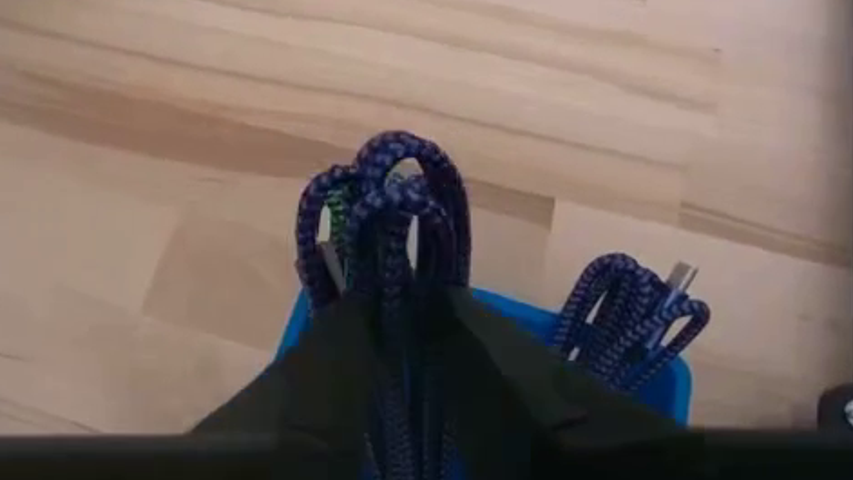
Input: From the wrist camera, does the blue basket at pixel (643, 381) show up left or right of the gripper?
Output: Right.
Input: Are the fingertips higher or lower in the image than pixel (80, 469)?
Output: Higher.
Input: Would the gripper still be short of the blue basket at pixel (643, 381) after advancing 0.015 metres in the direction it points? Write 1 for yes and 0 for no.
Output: 1
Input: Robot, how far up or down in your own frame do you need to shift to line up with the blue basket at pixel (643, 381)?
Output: Down: 0.039 metres.
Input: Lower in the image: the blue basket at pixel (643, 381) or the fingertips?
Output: The blue basket at pixel (643, 381).
